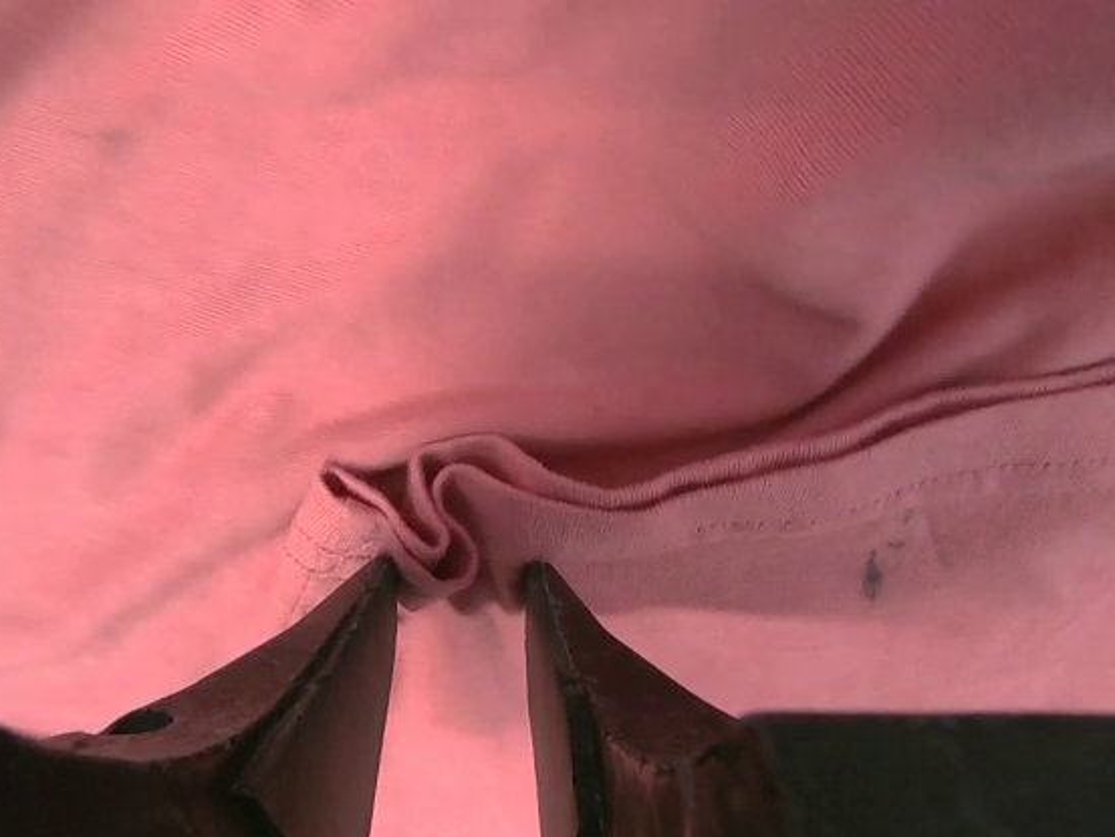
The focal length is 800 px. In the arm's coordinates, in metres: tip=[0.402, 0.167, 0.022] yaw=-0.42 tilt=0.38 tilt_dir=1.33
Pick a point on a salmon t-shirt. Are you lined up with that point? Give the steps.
Salmon t-shirt: at (708, 307)
Where the gripper would land: (457, 578)
Gap right in the image ~ 0.041 m
Gap up in the image ~ 0.050 m
Image right, in the arm's axes = (cos(yaw), sin(yaw)) = (cos(-0.42), sin(-0.42)) = (0.913, -0.408)
Image up, in the arm's axes = (-sin(yaw), cos(yaw)) = (0.408, 0.913)
Move = gap right * image right + gap up * image up = 0.041 * (0.913, -0.408) + 0.050 * (0.408, 0.913) = (0.058, 0.029) m
Target = tip + move = (0.402, 0.167) + (0.058, 0.029) = (0.460, 0.196) m
Length of the move = sqrt(0.058**2 + 0.029**2) = 0.065 m
Lined up (within 0.02 m)? 0.065 >= 0.02, so no
